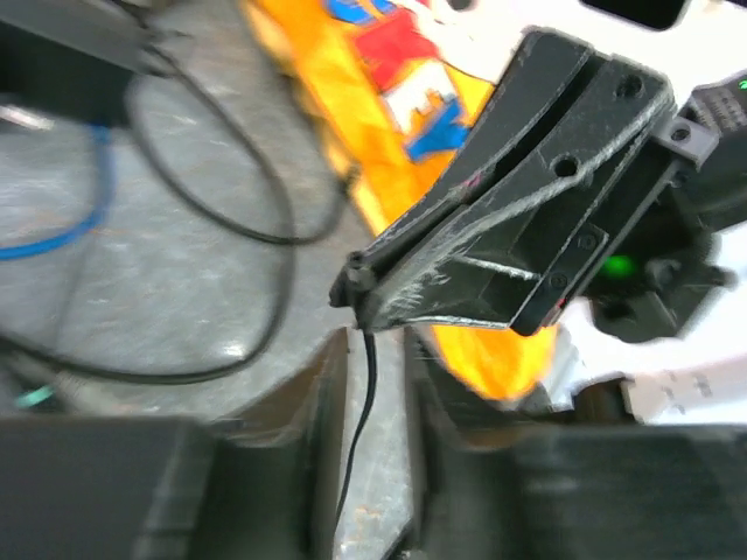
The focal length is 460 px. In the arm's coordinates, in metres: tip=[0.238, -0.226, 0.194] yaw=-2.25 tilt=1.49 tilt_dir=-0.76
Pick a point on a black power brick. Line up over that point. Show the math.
Black power brick: at (71, 53)
Spot straight below the gripper: (375, 338)
Gap right in the picture ≈ -0.117 m
Gap up in the picture ≈ 0.172 m
Picture right, in the arm's axes = (cos(yaw), sin(yaw)) = (cos(-2.25), sin(-2.25)) = (-0.628, -0.778)
Picture up, in the arm's axes = (-sin(yaw), cos(yaw)) = (0.778, -0.628)
Move = gap right × picture right + gap up × picture up = -0.117 × (-0.628, -0.778) + 0.172 × (0.778, -0.628) = (0.207, -0.017) m
Target = tip + move = (0.238, -0.226) + (0.207, -0.017) = (0.445, -0.243) m
Length of the move = √(0.207² + (-0.017)²) = 0.208 m
Already lined up (within 0.02 m)? 0.208 ≥ 0.02, so no
